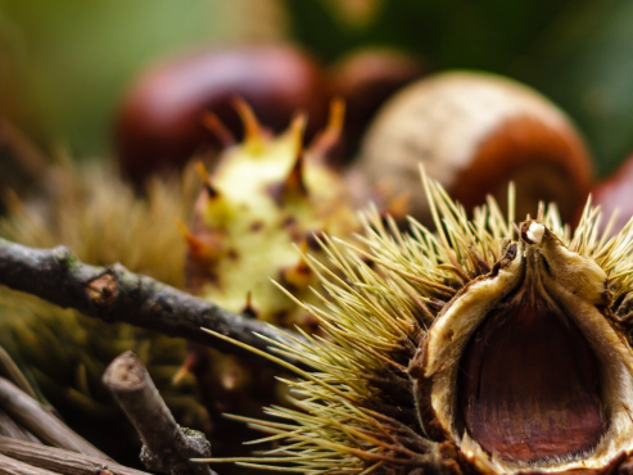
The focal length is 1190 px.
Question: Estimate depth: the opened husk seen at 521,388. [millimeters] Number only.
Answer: 136

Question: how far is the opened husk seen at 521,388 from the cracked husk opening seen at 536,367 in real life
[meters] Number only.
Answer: 0.003

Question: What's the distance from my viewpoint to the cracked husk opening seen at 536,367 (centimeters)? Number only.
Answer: 13.7

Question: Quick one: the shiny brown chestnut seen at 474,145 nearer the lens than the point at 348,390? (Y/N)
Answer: N

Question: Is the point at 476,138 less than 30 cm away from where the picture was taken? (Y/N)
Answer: Y

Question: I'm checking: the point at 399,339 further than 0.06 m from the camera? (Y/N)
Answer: Y

